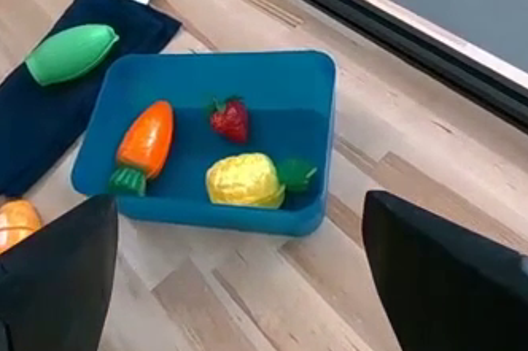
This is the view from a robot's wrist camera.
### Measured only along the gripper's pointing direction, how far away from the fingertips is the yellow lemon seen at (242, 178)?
Approx. 0.23 m.

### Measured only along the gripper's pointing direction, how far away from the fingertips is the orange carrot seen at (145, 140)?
Approx. 0.29 m.

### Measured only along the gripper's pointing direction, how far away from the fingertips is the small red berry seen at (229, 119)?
Approx. 0.29 m.

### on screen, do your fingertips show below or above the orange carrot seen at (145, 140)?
In the image, the fingertips are below the orange carrot seen at (145, 140).

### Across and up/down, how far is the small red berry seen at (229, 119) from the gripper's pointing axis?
Move the gripper 0.01 m to the right and 0.09 m down.

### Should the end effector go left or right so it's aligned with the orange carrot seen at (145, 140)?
My answer: left.

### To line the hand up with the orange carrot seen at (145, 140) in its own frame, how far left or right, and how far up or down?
The in-plane displacement from the gripper axis to the orange carrot seen at (145, 140) amounts to 0.05 m to the left and 0.10 m down.

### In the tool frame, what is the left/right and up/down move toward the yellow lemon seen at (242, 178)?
To line the gripper up with the yellow lemon seen at (242, 178) in its own frame, it should move 0.02 m to the right and 0.11 m down.

